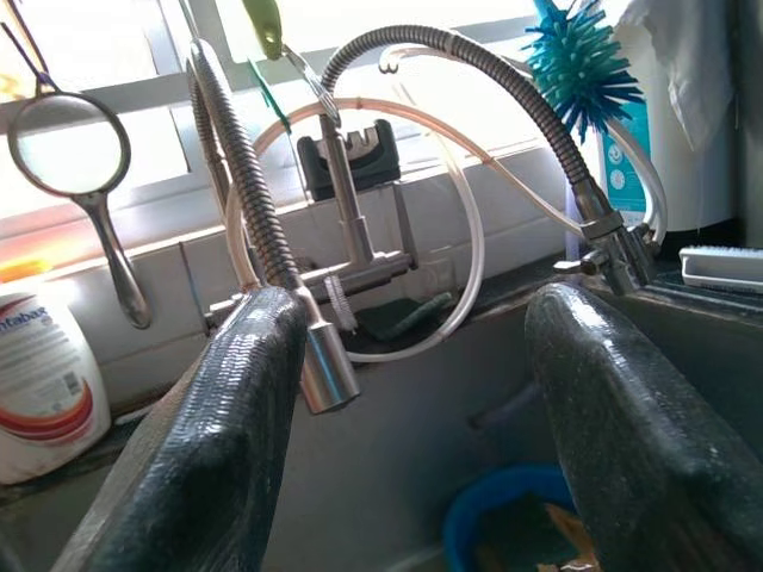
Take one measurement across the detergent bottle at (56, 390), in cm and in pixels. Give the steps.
Physical span ~ 12.5 cm
Opposite edges: (56, 293), (56, 468)
Span in pixels = 468 - 293 = 175 px
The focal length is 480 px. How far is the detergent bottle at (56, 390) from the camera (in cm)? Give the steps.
Distance from the camera = focal length * physical span / span in pixels = 480 * 12.5 / 175 = 34.3 cm
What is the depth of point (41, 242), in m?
0.405
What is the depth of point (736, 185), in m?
0.402
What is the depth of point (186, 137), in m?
0.458
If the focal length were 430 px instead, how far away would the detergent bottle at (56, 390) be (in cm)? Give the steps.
Distance from the camera = focal length * physical span / span in pixels = 430 * 12.5 / 175 = 30.7 cm
